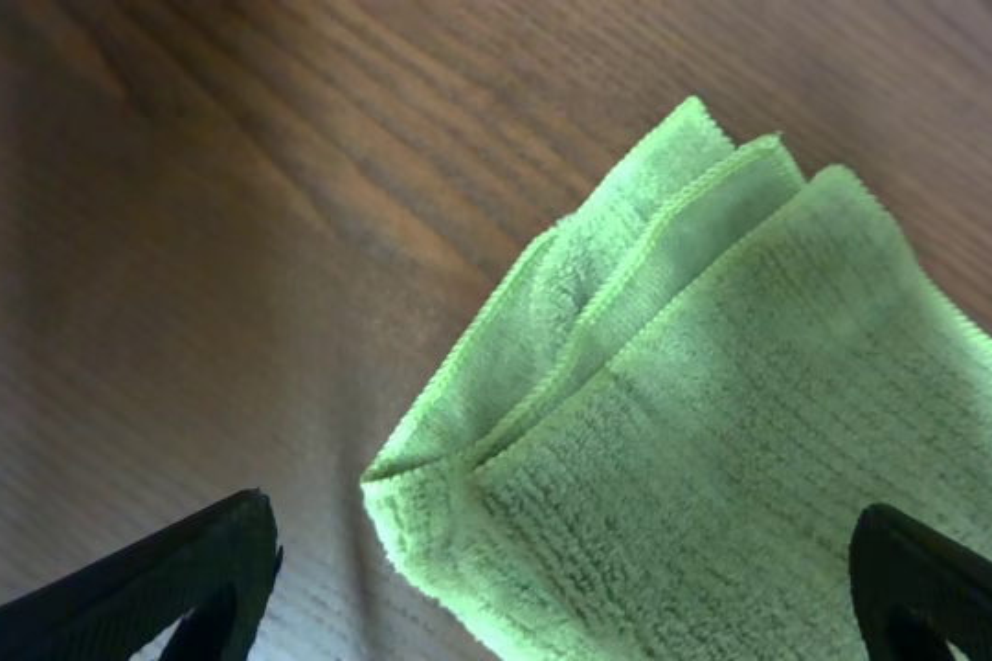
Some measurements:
Question: What's the depth of the green cloth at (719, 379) in this frame?
Answer: About 165 millimeters from the camera.

Question: Which way, and how far, should the hand shift sideways to be centered on the green cloth?
Answer: About 43 millimeters right, I think.

